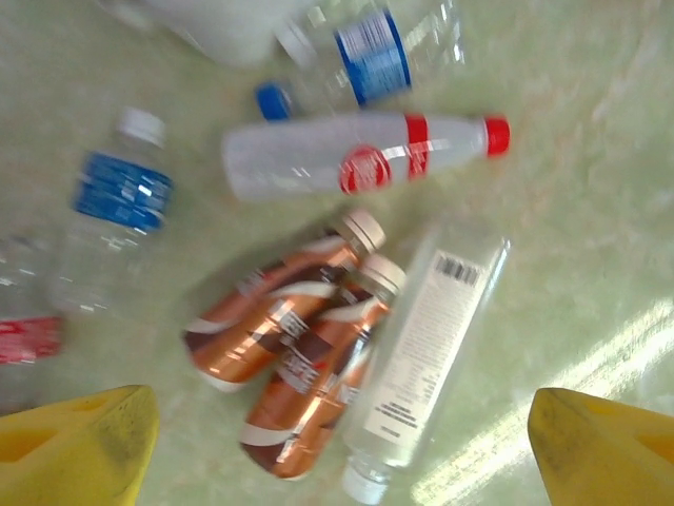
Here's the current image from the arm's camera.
The distance between the camera and pixel (369, 249) comes out to 30.5 centimetres.
Pixel (488, 344) is at a depth of 31.4 centimetres.
The camera sees pixel (390, 42) at a depth of 27.9 centimetres.
Relative to the camera, pixel (258, 344) sits at a depth of 28.2 centimetres.
The real-world distance between pixel (27, 304) and pixel (258, 344) is approximately 22.0 centimetres.
The Euclidean distance from pixel (546, 80) to pixel (488, 344) measures 20.9 centimetres.
As for pixel (27, 304) and pixel (271, 292), the farther away is pixel (27, 304).
